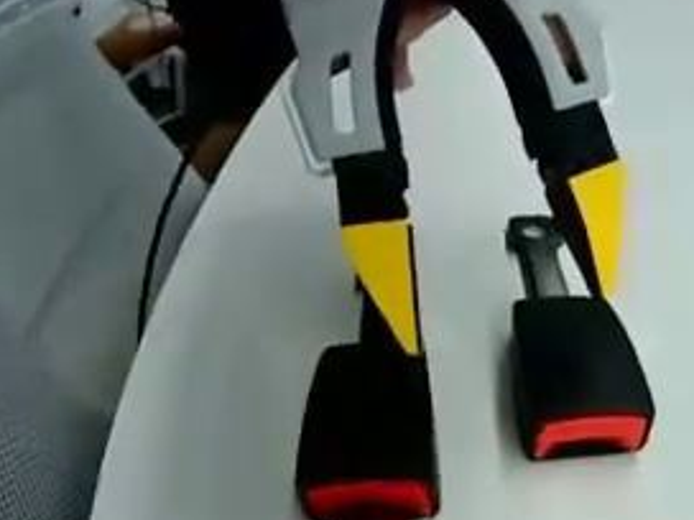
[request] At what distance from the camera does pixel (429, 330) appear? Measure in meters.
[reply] 0.263 m
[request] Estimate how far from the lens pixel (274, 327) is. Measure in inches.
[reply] 11.2 in
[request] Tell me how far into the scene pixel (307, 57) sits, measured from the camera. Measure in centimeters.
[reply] 17.3 cm
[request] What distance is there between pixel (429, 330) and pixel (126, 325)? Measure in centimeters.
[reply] 20.2 cm
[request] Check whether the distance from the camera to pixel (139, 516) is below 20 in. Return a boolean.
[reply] true
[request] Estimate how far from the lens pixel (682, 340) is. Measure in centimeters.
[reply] 23.0 cm
